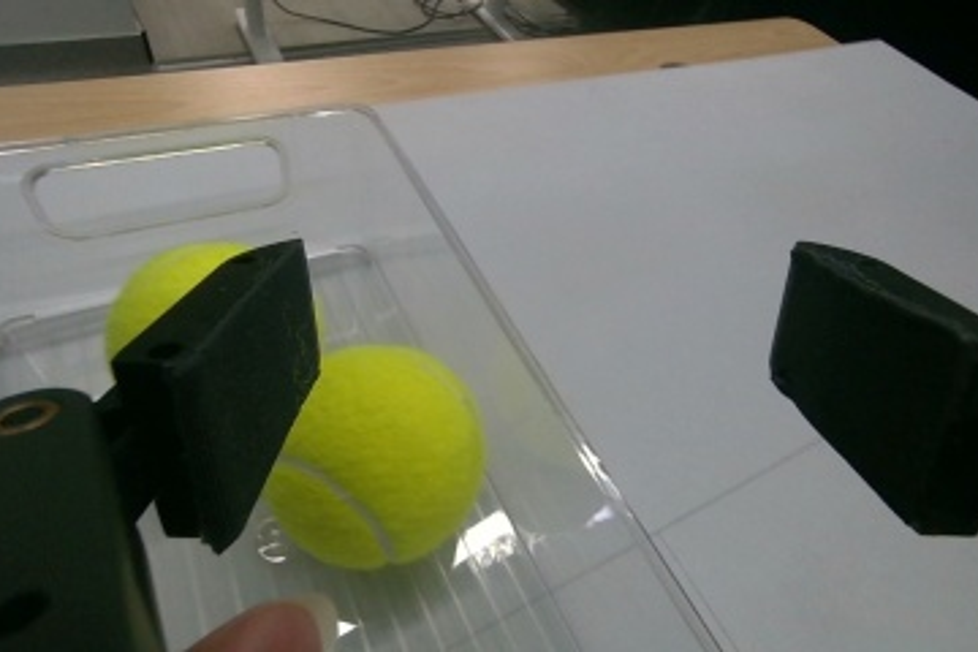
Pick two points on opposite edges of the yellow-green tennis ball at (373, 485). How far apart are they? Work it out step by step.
Physical size ~ 6.4 cm
Edge pixels: (339, 562), (432, 357)
Apparent size = sqrt((432 - 339)**2 + (562 - 357)**2) = 225 px
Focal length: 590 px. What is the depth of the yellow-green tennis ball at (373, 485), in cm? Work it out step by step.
Distance = focal length * physical size / apparent size = 590 * 6.4 / 225 = 16.8 cm
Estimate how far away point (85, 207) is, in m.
0.219
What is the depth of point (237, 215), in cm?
25.1
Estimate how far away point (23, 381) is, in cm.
21.6
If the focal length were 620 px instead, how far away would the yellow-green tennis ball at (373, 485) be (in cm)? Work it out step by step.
Distance = focal length * physical size / apparent size = 620 * 6.4 / 225 = 17.6 cm
